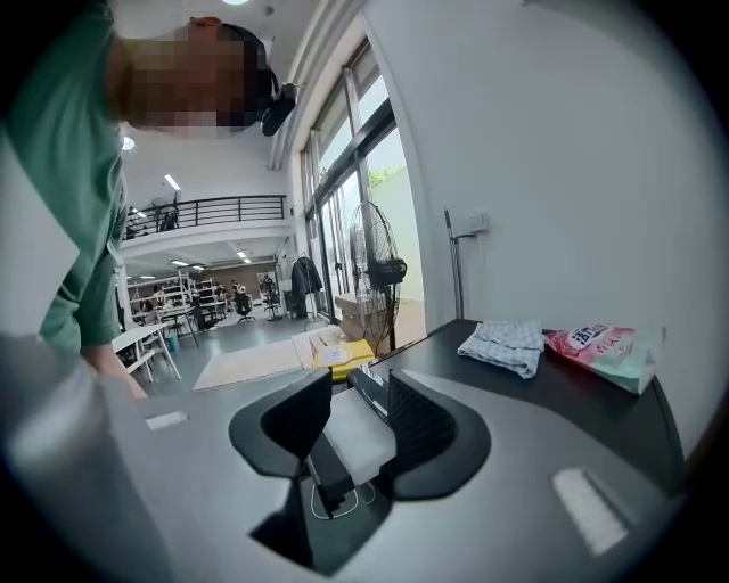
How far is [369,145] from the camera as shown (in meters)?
1.679

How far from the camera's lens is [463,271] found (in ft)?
2.615

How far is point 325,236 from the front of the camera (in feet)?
10.631

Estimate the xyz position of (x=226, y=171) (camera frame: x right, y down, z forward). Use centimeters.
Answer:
(-380.7, -317.7, 356.6)

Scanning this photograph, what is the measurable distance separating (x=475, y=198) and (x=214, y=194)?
226.91 inches

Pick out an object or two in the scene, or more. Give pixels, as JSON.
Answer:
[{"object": "drawer", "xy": [358, 445]}]

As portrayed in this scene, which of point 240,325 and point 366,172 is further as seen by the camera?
point 240,325

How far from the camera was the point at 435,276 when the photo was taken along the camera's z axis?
0.925 metres

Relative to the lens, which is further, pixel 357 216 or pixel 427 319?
pixel 357 216

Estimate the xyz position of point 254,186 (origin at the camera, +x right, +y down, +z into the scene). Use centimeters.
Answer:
(-306.9, -281.7, 408.6)

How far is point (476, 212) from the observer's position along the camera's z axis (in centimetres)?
68.2

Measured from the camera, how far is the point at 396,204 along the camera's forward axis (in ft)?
5.034

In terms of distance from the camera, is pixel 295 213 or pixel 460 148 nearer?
pixel 460 148

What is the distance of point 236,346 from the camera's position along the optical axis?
280.8cm

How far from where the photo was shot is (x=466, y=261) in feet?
2.545

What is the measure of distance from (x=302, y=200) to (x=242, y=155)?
2.590 meters

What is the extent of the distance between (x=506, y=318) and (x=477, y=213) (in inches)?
19.67

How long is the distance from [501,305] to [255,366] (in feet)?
9.307
